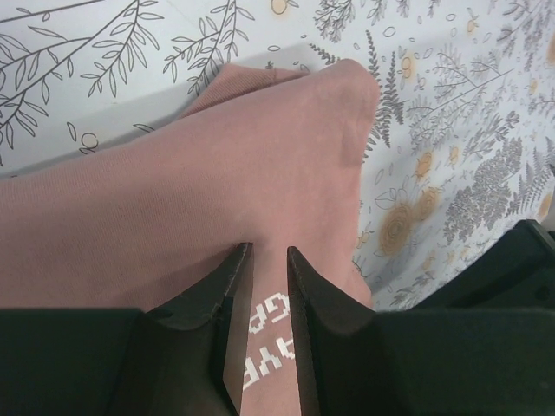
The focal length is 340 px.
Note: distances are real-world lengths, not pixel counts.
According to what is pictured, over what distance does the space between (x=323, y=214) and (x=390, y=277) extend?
14.8 cm

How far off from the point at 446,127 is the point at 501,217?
0.201 m

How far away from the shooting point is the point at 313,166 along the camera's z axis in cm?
16.4

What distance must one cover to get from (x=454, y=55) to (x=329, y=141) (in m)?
0.161

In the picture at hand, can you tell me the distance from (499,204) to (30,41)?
44.3 centimetres

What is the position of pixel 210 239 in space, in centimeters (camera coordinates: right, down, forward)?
(-2.5, 1.2, 14.1)

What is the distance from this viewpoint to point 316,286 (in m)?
0.095

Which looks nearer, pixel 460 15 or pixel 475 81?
pixel 460 15

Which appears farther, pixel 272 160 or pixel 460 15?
pixel 460 15

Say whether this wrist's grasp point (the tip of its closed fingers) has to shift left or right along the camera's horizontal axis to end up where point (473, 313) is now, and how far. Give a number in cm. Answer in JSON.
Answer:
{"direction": "right", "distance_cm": 2.1}

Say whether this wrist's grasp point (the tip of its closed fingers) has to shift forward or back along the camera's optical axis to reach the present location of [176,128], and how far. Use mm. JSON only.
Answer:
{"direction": "back", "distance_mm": 20}

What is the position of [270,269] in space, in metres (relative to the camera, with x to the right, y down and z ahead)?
(0.000, 0.028, 0.162)

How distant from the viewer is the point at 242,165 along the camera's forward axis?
5.46 inches

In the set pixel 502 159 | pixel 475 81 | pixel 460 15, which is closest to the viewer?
pixel 460 15

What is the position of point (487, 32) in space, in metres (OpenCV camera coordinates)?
(0.172, -0.142, 0.267)

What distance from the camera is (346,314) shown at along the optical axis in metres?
0.074

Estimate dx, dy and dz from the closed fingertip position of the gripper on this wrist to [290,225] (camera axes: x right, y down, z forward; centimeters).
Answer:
(1.1, -1.1, 1.4)

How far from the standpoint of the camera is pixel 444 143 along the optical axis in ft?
0.912

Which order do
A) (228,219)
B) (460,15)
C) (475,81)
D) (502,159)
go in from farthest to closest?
(502,159) → (475,81) → (460,15) → (228,219)

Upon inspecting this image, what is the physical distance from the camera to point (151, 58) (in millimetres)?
133

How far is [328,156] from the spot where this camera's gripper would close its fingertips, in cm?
5.7

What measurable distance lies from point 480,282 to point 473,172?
156mm

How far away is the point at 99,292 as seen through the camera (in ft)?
0.411

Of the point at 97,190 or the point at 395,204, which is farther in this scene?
the point at 395,204

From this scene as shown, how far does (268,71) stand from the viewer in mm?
161

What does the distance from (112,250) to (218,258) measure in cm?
4.2

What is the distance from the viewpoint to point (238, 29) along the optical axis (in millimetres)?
150
